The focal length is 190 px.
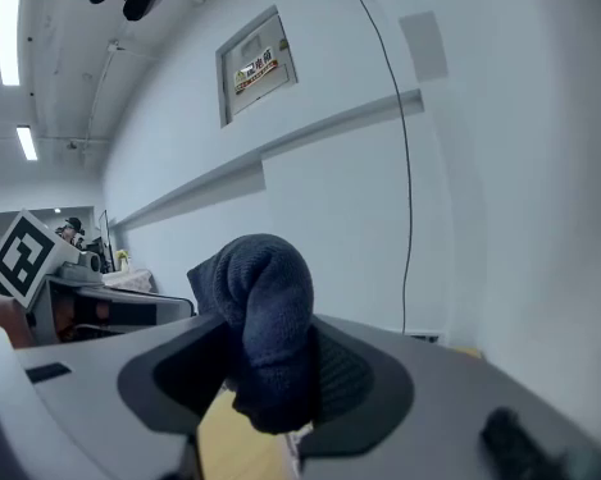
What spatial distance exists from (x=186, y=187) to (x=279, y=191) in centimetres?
81.3

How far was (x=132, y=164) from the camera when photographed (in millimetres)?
1611

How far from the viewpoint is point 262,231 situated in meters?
1.01

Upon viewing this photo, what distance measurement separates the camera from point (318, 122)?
63.7 centimetres

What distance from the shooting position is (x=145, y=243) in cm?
193.6

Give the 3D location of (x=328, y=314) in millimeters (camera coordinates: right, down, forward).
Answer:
(125, 318, 821)

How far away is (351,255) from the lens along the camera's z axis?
0.73 m

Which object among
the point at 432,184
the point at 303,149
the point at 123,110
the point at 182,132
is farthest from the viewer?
the point at 123,110

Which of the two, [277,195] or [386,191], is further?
[277,195]

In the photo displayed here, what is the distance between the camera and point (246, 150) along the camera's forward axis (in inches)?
31.73

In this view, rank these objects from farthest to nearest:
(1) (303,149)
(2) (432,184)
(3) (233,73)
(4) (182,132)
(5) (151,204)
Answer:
(5) (151,204) > (4) (182,132) > (3) (233,73) > (1) (303,149) > (2) (432,184)

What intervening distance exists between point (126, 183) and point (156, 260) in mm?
1134

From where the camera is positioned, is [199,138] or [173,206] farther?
[173,206]

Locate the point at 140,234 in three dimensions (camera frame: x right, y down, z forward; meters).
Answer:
(-2.075, -0.024, 2.001)

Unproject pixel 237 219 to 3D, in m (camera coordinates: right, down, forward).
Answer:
(-0.368, -0.119, 1.091)

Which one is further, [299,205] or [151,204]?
[151,204]

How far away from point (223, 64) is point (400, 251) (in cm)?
138.6

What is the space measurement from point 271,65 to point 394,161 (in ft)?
2.40

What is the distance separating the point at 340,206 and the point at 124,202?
8.937ft

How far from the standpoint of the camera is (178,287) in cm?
161.4

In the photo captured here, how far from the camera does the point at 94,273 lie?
5.50 inches

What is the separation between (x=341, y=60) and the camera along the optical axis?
53.7 centimetres

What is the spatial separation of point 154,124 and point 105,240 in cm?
248.4
